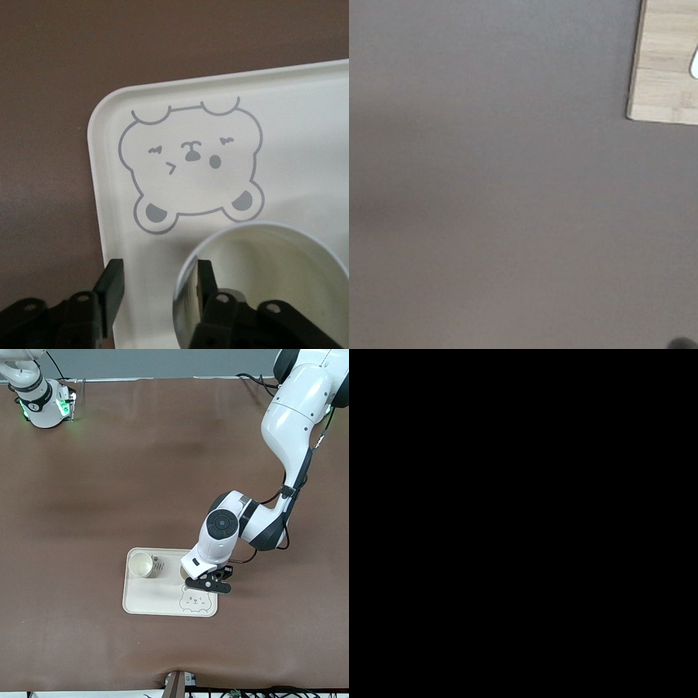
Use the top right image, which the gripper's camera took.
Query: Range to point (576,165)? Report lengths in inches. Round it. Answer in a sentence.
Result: Looking through the camera, point (576,165) is about 25 in away.
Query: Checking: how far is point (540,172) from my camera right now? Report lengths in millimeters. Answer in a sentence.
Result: Along the camera's viewing axis, point (540,172) is 637 mm out.
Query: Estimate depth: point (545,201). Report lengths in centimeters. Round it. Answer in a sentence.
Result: Point (545,201) has a depth from the camera of 65 cm.
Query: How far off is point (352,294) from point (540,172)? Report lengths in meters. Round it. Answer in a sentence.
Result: As the crow flies, point (540,172) to point (352,294) is 0.26 m.
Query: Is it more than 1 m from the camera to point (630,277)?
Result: No
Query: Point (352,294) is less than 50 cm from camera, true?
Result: No
